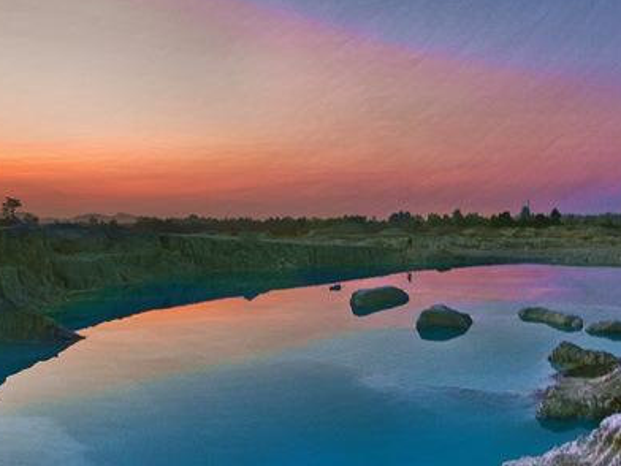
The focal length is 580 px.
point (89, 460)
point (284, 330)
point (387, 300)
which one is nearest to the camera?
point (89, 460)

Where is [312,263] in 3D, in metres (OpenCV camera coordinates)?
(0.20, 3.29, 56.58)

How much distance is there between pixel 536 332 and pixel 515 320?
2.56 meters

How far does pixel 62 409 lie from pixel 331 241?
57924 mm

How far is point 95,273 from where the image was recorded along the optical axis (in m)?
38.8

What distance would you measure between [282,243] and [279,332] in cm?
3027

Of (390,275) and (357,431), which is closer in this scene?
(357,431)

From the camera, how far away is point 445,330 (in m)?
24.5

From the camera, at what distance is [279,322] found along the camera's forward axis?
27823 millimetres

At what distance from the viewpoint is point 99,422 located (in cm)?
1425

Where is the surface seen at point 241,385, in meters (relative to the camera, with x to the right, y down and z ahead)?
(-2.12, 4.75, 17.40)

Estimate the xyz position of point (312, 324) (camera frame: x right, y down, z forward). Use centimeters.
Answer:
(10, 442, 2722)

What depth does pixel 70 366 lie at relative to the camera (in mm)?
19836

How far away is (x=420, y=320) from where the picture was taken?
82.4ft

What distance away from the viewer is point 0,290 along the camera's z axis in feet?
89.9

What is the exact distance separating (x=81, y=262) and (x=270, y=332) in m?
18.3

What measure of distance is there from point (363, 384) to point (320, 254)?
3977 centimetres

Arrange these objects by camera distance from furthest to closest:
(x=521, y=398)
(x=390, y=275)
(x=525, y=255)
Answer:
(x=525, y=255) → (x=390, y=275) → (x=521, y=398)

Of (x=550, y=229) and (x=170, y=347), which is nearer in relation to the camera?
(x=170, y=347)

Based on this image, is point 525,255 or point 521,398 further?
point 525,255

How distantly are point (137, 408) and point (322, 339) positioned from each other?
32.3 feet

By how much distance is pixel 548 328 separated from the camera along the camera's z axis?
24.7 metres

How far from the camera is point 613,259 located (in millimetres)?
55427
